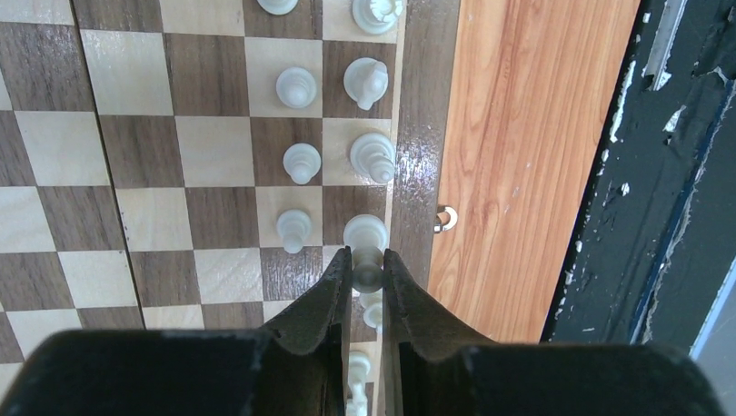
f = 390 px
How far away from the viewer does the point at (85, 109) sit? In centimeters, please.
15.3 cm
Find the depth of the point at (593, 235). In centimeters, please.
24.2 cm
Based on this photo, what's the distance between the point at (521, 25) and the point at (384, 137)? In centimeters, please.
8.9 cm
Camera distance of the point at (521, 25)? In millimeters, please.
187 mm
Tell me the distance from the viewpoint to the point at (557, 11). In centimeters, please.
18.7 cm
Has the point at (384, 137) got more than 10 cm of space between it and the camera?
yes
